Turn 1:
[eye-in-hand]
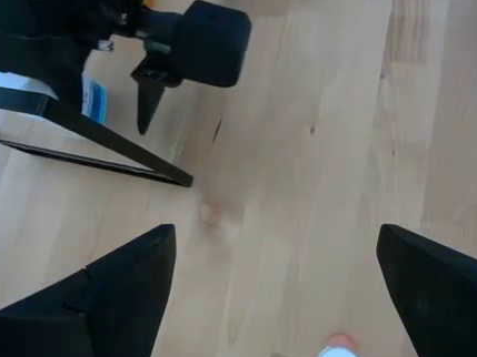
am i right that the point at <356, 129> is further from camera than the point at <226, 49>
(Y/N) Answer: Y
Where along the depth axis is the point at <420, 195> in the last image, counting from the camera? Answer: ~0.284 meters
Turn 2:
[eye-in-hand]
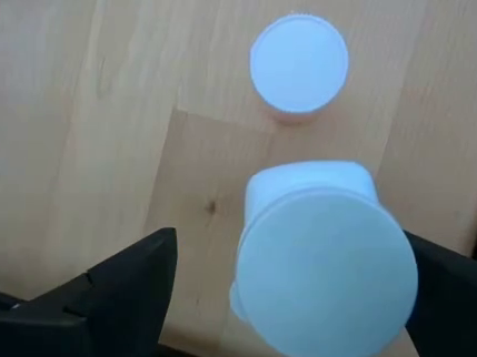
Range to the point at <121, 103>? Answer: ~0.165 meters
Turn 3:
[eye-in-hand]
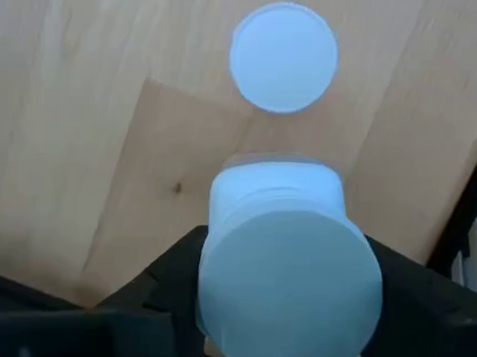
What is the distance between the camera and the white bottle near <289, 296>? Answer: ~0.071 meters
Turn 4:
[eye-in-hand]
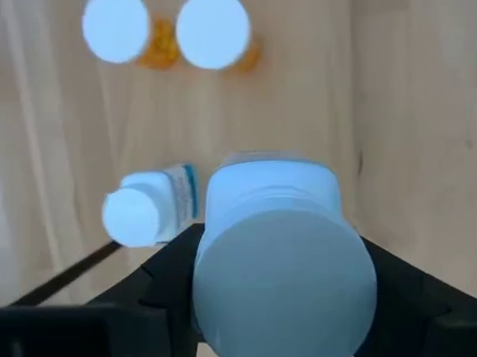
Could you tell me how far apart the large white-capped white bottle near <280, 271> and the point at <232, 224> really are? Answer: ~0.013 meters
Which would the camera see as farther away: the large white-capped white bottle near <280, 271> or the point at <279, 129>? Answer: The point at <279, 129>
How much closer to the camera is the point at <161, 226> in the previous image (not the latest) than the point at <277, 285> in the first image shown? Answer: 0.136 meters
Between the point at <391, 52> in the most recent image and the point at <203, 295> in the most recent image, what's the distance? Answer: ~0.290 meters
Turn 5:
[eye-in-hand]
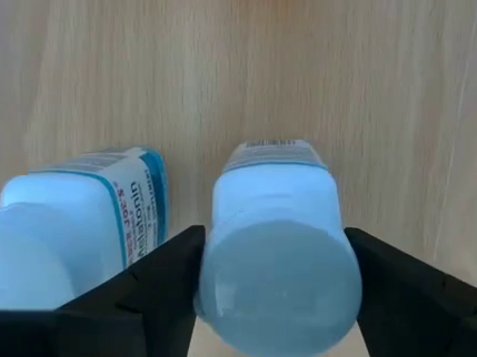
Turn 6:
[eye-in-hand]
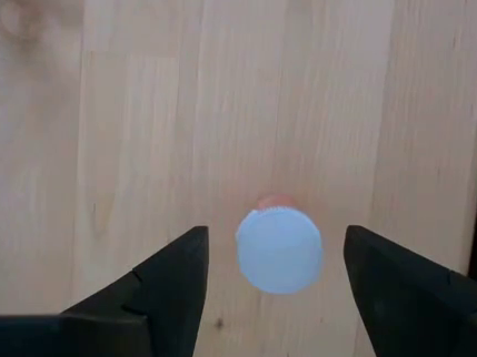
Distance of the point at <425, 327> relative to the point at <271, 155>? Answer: ~0.112 meters
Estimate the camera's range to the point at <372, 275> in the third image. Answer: ~0.071 meters
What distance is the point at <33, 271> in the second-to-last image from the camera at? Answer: ~0.090 meters
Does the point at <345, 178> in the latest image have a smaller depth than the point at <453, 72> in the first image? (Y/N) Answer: Y
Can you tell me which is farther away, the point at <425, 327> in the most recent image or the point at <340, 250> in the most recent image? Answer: The point at <340, 250> in the most recent image
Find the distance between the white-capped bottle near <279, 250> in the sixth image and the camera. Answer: ~0.108 meters
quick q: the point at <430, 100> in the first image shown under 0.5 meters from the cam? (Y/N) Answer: Y
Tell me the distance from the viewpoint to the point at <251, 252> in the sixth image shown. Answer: ~0.109 meters
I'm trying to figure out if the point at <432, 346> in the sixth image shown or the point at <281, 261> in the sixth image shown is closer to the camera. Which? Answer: The point at <432, 346> in the sixth image shown
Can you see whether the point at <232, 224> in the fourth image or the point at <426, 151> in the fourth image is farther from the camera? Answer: The point at <426, 151> in the fourth image
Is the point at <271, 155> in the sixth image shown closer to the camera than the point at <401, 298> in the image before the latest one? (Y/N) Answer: N
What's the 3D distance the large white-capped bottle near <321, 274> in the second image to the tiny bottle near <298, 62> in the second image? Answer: ~0.055 meters
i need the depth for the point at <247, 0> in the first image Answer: ~0.368 meters
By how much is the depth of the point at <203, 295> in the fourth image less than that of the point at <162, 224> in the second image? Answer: 0.094 meters
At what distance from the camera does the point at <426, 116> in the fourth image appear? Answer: ~0.300 meters
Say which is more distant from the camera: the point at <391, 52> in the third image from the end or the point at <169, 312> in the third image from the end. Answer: The point at <391, 52> in the third image from the end
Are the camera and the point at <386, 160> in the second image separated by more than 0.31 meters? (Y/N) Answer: N
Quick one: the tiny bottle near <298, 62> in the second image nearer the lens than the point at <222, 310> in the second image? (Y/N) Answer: Y
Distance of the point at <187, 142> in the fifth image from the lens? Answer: ~0.162 meters
